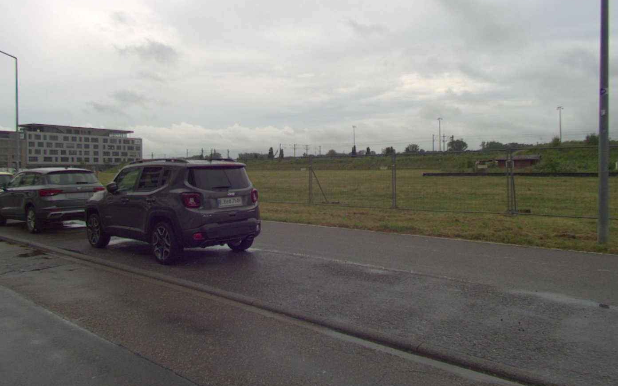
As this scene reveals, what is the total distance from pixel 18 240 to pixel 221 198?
239 inches

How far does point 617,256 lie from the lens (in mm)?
7131

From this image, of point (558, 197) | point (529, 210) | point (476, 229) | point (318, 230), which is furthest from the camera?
point (558, 197)

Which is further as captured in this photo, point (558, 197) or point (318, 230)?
point (558, 197)

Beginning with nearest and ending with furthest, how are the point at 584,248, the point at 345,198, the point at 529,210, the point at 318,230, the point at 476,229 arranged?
the point at 584,248
the point at 476,229
the point at 318,230
the point at 529,210
the point at 345,198

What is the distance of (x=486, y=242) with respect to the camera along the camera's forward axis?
8658 mm

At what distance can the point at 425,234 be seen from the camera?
31.2 ft

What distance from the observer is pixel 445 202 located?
17.5m

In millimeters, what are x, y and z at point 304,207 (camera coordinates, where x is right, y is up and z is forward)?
(-168, -499, 15766)

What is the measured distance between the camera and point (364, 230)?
33.4 ft

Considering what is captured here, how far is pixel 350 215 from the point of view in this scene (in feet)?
42.8

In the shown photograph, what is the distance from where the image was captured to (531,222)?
34.0 feet

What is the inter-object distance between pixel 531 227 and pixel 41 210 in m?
11.1

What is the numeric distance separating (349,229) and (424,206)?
245 inches

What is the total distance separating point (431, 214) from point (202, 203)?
24.2ft

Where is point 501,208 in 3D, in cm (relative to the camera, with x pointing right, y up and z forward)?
(612, -47, 1451)

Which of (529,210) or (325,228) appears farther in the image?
(529,210)

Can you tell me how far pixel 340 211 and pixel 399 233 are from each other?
440 cm

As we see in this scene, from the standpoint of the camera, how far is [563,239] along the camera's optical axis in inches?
323

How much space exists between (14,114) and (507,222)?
28.3 meters

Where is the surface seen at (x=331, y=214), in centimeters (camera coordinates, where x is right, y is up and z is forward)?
(66, -61, 1360)

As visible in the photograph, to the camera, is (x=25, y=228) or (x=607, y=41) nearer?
(x=607, y=41)

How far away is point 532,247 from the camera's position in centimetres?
806
